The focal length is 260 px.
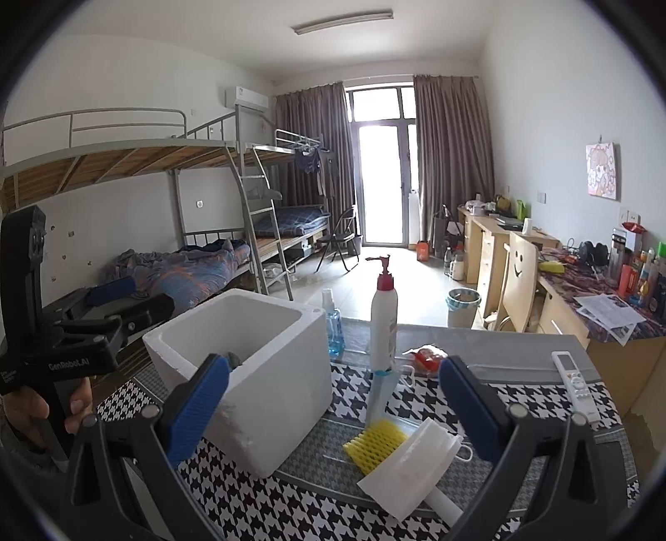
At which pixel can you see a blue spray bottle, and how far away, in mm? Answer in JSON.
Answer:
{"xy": [333, 329], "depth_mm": 463}

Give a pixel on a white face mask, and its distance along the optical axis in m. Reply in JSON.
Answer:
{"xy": [410, 466], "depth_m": 0.210}

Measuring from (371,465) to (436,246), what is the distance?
10.617 ft

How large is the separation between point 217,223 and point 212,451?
3129 millimetres

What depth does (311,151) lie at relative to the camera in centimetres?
282.4

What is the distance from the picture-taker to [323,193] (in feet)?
11.427

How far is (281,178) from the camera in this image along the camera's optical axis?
157.25 inches

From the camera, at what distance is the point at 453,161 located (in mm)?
3039

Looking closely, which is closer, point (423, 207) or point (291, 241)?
point (291, 241)

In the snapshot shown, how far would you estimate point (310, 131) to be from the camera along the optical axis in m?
3.540

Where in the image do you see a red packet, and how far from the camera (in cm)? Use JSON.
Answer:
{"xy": [429, 358], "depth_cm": 40.0}

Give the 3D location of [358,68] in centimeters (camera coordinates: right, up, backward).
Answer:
(38.7, 333.3, -289.2)

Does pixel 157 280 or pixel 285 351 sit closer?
pixel 285 351

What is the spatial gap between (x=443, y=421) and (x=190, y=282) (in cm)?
148.8

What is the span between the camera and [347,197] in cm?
374.3

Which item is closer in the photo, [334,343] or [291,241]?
[334,343]

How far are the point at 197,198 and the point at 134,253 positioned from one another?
113.6cm

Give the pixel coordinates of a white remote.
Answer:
(577, 383)

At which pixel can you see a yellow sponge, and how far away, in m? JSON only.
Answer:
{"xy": [377, 443], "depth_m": 0.264}

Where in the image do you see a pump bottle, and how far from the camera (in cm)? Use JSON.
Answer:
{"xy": [384, 321], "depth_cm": 37.7}

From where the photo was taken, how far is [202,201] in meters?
2.642

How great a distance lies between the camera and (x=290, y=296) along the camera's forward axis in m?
2.435

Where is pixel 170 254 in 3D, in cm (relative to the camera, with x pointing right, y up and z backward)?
(-136.2, 23.7, -181.3)
